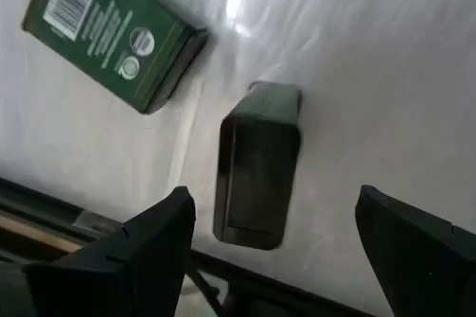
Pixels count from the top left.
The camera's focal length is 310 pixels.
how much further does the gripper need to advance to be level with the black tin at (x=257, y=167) 15 mm
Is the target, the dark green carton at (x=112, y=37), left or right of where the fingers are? left
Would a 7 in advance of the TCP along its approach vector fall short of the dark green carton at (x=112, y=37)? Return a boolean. false
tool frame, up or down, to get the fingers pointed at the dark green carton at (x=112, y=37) up
